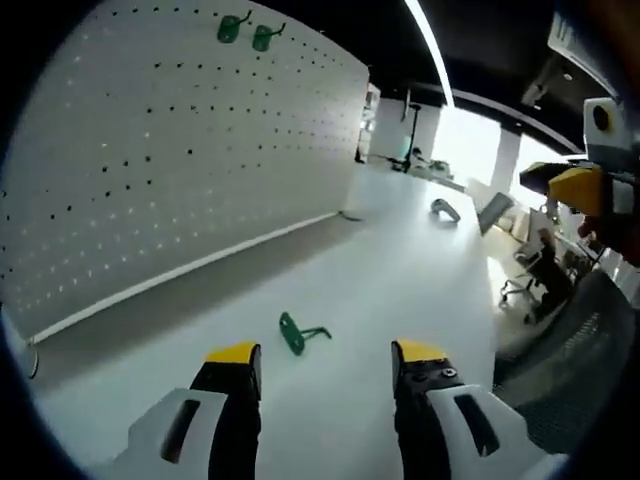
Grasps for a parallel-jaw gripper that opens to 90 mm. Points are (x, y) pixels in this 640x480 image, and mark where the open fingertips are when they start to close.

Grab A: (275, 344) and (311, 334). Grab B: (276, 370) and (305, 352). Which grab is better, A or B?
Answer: A

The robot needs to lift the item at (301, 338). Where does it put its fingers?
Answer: [[276, 340], [303, 328]]

